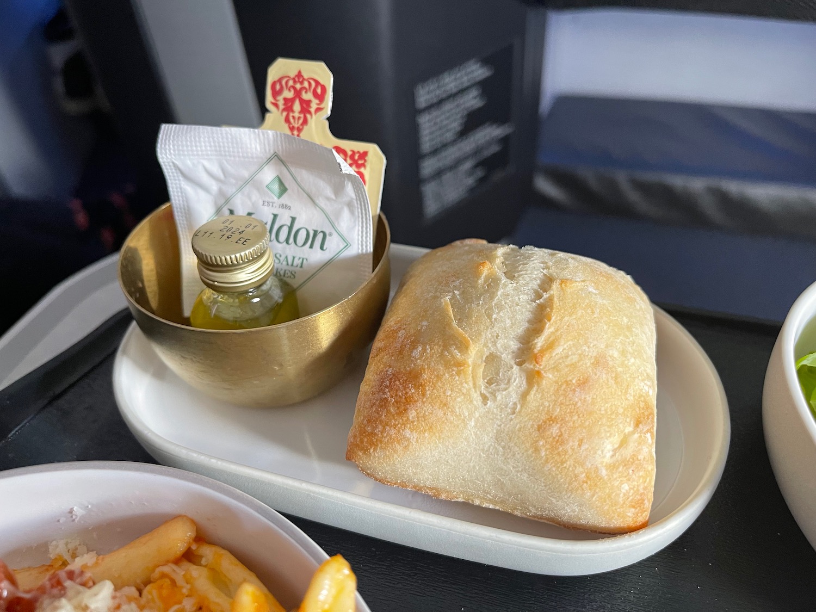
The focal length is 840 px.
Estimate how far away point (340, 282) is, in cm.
27.8
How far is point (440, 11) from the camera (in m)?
0.362
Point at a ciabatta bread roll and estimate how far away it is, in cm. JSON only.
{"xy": [515, 388], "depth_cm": 23.2}
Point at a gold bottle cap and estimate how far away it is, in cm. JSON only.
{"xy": [233, 253], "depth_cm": 24.0}
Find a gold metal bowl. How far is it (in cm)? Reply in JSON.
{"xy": [246, 351], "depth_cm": 25.1}
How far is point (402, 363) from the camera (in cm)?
24.3
